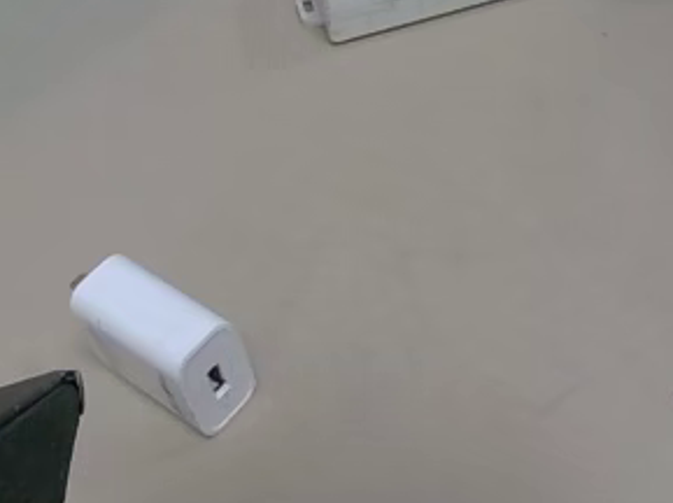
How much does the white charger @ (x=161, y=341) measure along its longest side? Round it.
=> 6 cm
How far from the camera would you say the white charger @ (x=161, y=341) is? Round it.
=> 24 cm
